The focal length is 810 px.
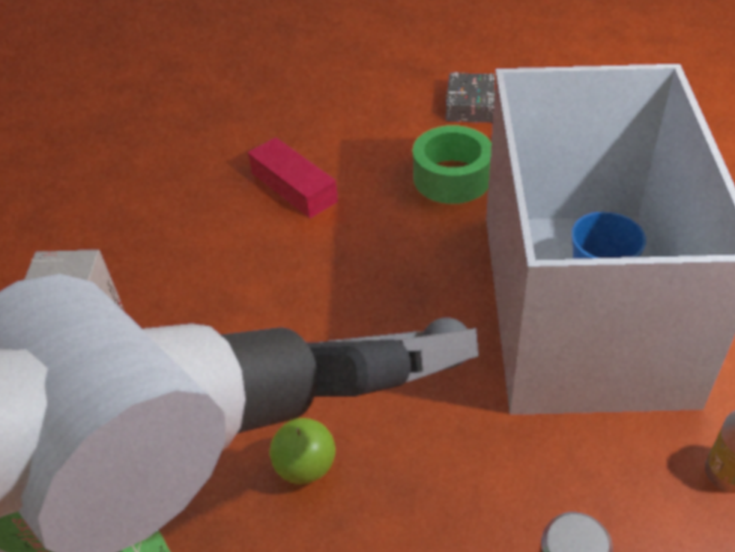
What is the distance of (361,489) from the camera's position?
788 mm

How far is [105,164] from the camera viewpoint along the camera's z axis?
1163mm

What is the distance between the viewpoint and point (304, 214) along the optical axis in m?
1.068

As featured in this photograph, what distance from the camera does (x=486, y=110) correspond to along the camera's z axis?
116.9 centimetres

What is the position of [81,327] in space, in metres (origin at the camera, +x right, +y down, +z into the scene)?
(-0.130, 0.023, 0.380)

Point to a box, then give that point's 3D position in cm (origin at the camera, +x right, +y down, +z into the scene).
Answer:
(471, 98), at (15.1, -25.8, 117.7)

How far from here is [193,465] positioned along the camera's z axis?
1.301 ft

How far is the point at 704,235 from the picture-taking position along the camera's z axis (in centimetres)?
79.4

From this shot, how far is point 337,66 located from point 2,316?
0.997 m

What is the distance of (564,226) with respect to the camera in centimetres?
102.1

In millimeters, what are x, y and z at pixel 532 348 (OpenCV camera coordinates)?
(155, 67, 756)

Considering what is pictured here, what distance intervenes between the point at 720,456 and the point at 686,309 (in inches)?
5.80

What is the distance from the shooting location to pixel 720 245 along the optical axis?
752 millimetres

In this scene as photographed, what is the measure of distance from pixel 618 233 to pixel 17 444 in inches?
29.33
